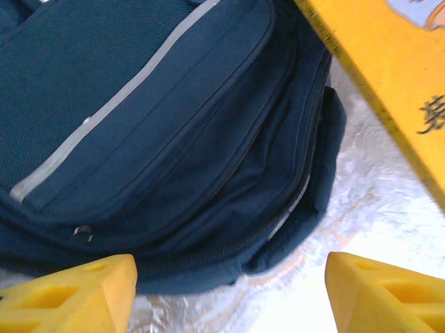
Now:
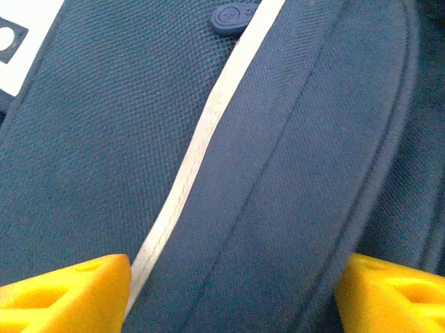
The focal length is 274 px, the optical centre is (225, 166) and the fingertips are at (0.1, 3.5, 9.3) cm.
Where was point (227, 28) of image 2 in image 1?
[193, 2]
